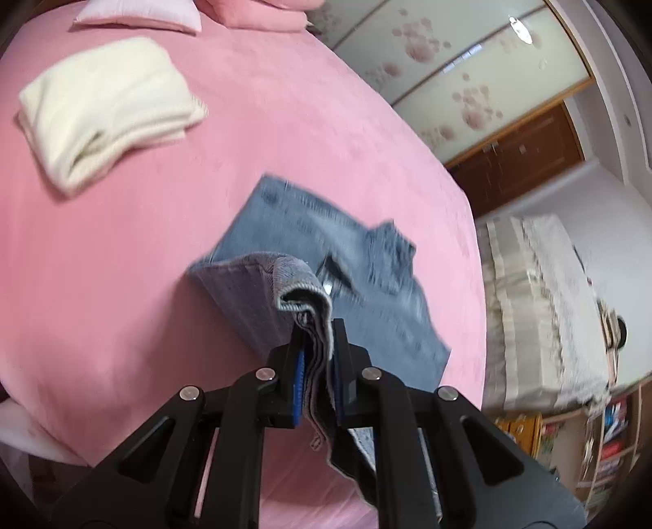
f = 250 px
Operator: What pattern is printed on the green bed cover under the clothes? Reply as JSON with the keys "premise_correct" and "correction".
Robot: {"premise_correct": false, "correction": "The bed cover is plain pink, not green, and has no printed pattern."}
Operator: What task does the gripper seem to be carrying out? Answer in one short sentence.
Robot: It seems to be folding a piece of clothing on a bed.
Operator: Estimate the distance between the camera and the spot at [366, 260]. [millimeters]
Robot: approx. 546 millimetres
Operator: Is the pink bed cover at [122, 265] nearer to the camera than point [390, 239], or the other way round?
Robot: the pink bed cover at [122, 265]
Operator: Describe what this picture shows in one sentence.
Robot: A black two-jawed gripper holds part of a blue denim garment on a pink bed, with a folded cream item nearby and cabinets and shelves in the background.
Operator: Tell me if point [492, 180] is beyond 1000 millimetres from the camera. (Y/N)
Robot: Y
